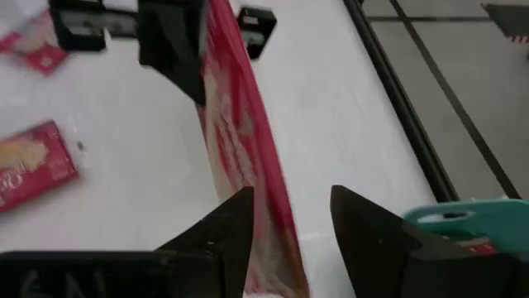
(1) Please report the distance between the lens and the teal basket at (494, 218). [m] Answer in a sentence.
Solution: The estimated depth of the teal basket from the camera is 0.265 m.
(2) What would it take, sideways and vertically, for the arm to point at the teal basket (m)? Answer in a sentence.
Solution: The horizontal and vertical correction to target the teal basket is 0.218 m to the right and 0.100 m down.
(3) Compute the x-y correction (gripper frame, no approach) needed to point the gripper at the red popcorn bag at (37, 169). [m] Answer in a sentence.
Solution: The sideways and vertical offset from the gripper's axis to the red popcorn bag at (37, 169) is 0.289 m to the left and 0.078 m down.
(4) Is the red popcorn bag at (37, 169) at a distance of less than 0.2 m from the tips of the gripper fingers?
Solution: Nope
